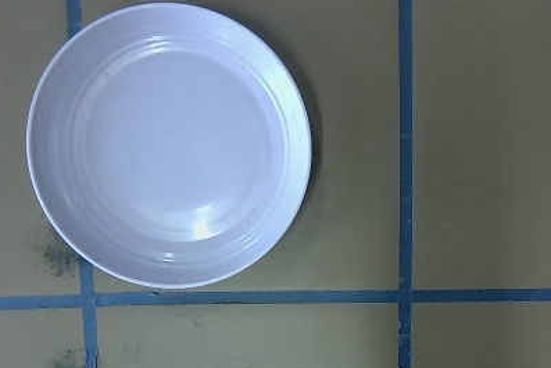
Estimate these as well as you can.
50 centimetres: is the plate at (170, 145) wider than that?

No.

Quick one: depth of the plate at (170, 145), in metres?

I'd estimate 0.473 metres.

